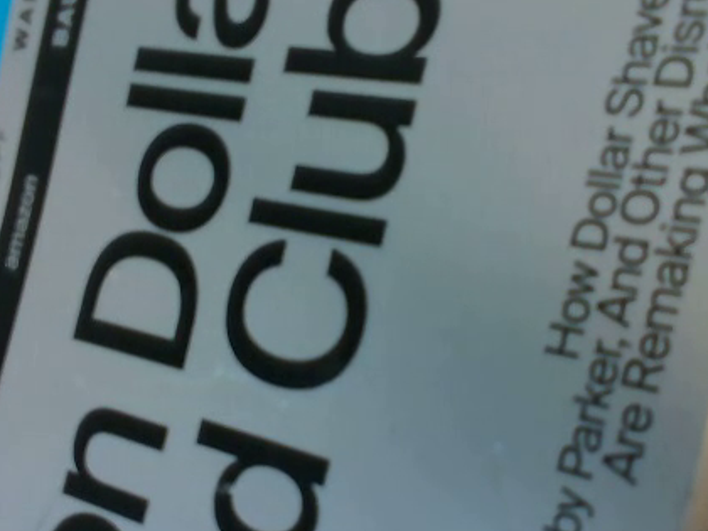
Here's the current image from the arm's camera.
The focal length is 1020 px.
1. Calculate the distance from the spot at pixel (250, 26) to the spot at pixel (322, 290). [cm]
Measured in 3D, the distance from the spot at pixel (250, 26) to the spot at pixel (322, 290) is 3.7 cm.
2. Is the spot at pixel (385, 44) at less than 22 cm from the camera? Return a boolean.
True
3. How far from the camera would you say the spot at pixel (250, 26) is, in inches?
The spot at pixel (250, 26) sits 5.3 in from the camera.
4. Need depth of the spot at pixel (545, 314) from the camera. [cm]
The spot at pixel (545, 314) is at a depth of 11.1 cm.
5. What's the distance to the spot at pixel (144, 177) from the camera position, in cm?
The depth of the spot at pixel (144, 177) is 14.0 cm.
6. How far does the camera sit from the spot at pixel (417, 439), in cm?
The distance between the lens and the spot at pixel (417, 439) is 11.6 cm.
